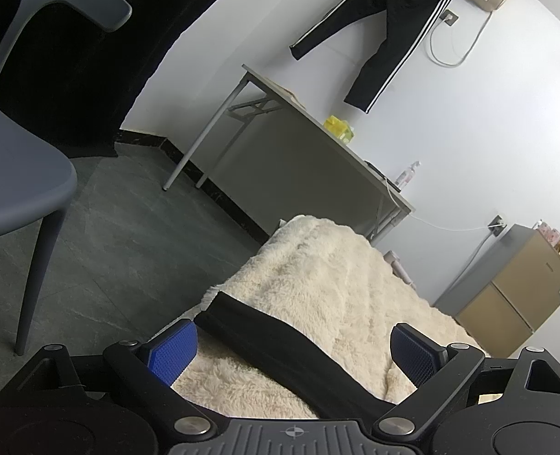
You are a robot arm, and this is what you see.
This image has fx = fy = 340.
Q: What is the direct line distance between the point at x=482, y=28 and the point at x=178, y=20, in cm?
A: ~166.5 cm
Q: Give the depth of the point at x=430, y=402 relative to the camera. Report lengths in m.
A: ~0.064 m
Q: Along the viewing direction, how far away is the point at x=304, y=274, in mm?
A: ~506 mm
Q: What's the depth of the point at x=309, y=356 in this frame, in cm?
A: ~34.4 cm
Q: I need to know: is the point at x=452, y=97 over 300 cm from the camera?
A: No
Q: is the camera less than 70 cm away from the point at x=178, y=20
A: No
